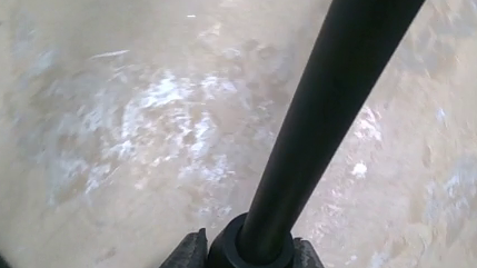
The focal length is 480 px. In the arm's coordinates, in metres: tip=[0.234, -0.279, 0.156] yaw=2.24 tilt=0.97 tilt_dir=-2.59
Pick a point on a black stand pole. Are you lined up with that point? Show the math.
Black stand pole: at (329, 86)
Going straight down, the gripper lands at: (218, 234)
Gap right in the image: about 0.003 m
Gap up in the image: about 0.030 m
Image right, in the arm's axes = (cos(yaw), sin(yaw)) = (cos(2.24), sin(2.24)) = (-0.620, 0.784)
Image up, in the arm's axes = (-sin(yaw), cos(yaw)) = (-0.784, -0.620)
Move = gap right * image right + gap up * image up = 0.003 * (-0.620, 0.784) + 0.030 * (-0.784, -0.620) = (-0.025, -0.016) m
New position = tip + move = (0.234, -0.279) + (-0.025, -0.016) = (0.209, -0.295) m
Length of the move = sqrt((-0.025)^2 + (-0.016)^2) = 0.030 m
Lined up (within 0.02 m)? 0.030 >= 0.02, so no
